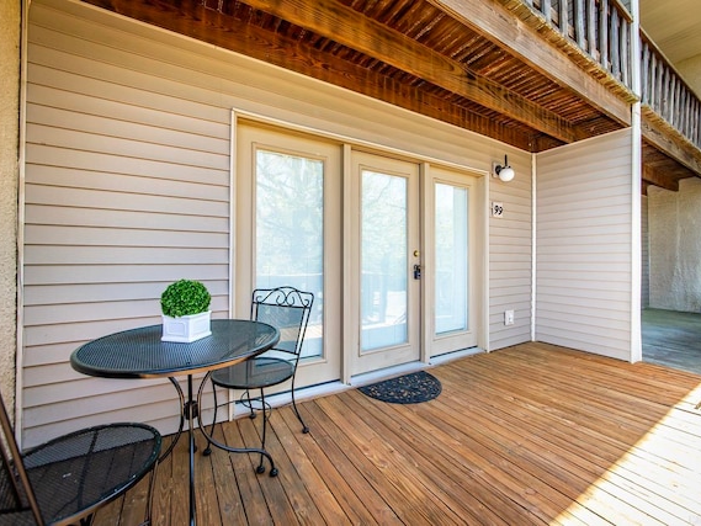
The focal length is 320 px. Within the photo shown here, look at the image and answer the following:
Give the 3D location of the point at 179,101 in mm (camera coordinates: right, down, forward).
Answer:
(-1099, -1035, 2028)

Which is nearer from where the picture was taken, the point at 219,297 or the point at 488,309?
the point at 219,297

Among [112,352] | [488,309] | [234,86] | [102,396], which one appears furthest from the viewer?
[488,309]

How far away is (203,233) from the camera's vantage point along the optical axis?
2105 millimetres

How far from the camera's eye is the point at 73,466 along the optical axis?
1.04 meters

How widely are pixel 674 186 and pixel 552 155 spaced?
4.35 m

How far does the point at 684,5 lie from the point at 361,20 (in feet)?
20.4

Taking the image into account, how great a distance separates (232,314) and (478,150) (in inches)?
124

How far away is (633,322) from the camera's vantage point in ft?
11.1

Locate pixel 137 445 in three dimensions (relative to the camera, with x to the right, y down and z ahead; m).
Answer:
(-0.77, 0.66, 1.15)

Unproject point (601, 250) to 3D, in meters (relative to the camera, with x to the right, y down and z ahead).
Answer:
(2.89, -0.14, 3.62)

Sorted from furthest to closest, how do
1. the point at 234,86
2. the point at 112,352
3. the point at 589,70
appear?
1. the point at 589,70
2. the point at 234,86
3. the point at 112,352

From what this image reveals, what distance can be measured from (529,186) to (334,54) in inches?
120

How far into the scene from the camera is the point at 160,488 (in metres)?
1.55

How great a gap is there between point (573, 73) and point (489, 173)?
121 cm

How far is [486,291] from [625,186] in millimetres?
1847

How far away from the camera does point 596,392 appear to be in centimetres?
263

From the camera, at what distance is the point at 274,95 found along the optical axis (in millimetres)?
2343

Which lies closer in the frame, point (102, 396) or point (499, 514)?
point (499, 514)

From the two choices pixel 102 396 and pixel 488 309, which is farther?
pixel 488 309

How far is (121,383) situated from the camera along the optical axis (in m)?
1.87

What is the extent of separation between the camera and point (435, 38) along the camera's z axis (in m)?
2.28

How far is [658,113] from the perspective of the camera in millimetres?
3701
